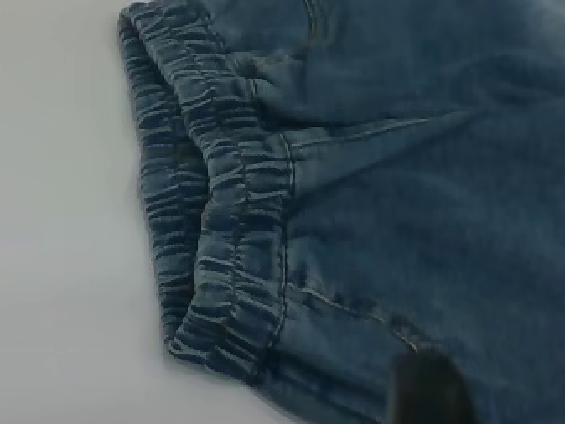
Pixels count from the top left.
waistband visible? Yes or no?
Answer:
Yes.
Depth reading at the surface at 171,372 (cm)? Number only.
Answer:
49.4
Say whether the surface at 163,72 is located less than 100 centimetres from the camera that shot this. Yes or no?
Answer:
Yes.
